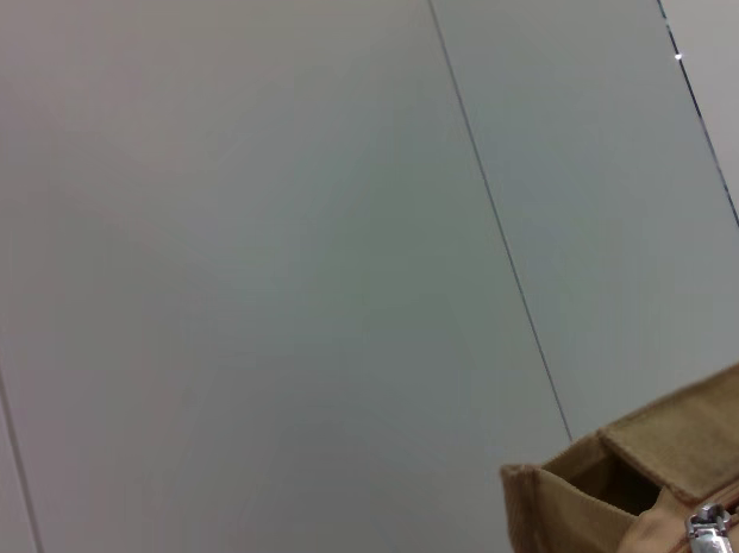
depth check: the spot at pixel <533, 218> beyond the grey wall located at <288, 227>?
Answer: Yes
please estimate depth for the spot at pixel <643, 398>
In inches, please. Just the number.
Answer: 25.4
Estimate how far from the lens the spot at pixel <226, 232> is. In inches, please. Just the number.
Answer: 18.4
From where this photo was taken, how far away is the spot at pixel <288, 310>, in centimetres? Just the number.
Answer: 47.5
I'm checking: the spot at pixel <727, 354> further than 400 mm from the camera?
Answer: Yes
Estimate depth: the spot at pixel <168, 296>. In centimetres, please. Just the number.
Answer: 43.5
